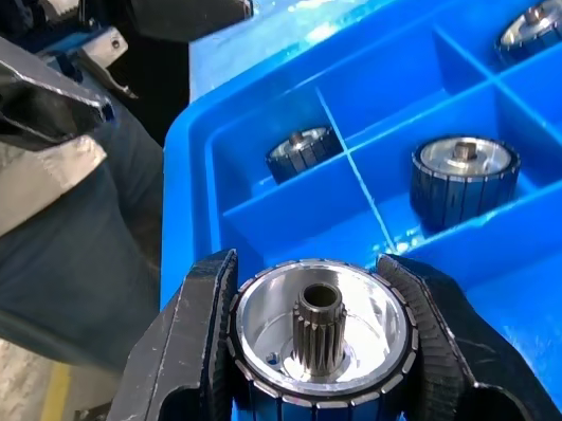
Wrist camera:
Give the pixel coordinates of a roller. (x=322, y=367)
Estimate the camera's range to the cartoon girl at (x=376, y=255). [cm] The camera can't see the cartoon girl from here.
